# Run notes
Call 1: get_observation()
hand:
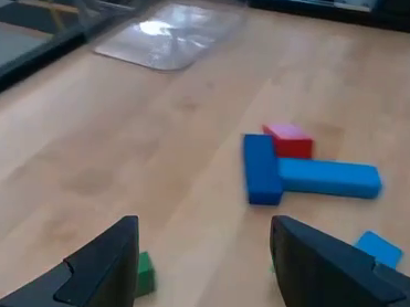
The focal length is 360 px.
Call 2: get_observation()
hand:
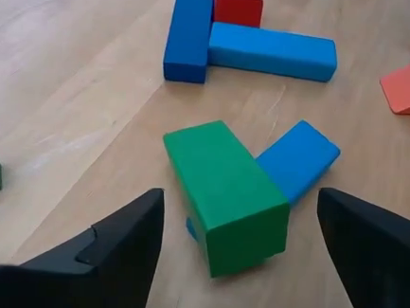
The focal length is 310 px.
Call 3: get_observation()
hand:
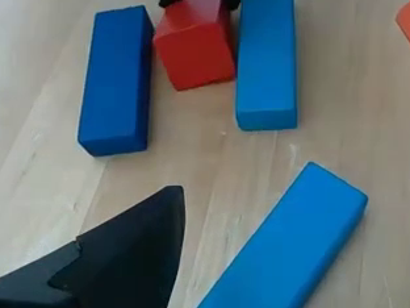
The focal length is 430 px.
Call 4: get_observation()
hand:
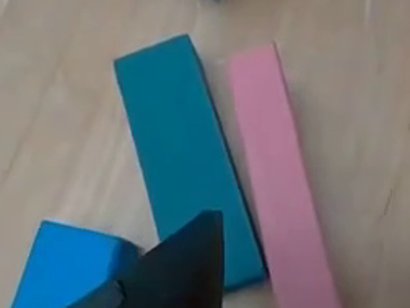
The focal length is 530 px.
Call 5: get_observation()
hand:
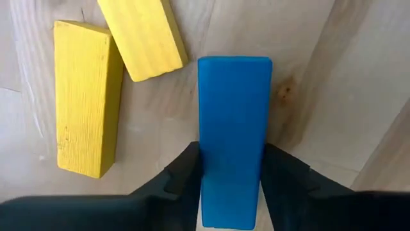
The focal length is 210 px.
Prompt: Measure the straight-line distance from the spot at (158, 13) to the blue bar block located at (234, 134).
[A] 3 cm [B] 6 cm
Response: B

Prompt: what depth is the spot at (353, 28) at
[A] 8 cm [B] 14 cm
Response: A

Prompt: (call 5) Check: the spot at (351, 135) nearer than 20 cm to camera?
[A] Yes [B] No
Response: A

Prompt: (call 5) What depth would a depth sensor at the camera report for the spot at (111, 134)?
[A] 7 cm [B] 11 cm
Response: B

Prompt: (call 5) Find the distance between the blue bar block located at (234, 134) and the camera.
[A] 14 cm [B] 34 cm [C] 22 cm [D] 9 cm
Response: D

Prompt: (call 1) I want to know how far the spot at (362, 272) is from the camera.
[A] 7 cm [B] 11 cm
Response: A

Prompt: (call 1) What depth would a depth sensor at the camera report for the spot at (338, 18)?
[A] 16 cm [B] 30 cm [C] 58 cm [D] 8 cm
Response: C

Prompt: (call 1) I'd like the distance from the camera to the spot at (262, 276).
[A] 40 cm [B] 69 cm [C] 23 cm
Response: C

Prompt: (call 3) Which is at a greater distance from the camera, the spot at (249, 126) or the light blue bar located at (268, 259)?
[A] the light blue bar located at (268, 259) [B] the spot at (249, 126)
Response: B

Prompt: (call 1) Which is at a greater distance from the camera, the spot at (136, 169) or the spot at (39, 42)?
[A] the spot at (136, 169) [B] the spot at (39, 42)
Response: B

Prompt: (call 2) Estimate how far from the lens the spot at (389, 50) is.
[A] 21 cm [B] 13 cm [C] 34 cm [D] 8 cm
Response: A

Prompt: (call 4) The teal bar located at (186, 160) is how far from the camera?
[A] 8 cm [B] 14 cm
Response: B

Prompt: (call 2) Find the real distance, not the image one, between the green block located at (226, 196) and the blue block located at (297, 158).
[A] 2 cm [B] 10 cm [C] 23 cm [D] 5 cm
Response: D

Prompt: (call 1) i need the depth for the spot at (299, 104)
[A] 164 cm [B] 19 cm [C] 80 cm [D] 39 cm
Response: D

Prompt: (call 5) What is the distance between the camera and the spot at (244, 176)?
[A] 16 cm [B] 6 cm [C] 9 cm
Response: C

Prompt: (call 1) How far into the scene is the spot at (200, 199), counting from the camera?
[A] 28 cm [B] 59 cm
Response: A

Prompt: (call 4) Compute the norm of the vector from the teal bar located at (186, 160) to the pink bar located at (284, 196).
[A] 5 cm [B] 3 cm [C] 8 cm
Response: B

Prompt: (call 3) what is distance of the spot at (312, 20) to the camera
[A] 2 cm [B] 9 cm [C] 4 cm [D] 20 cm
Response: D

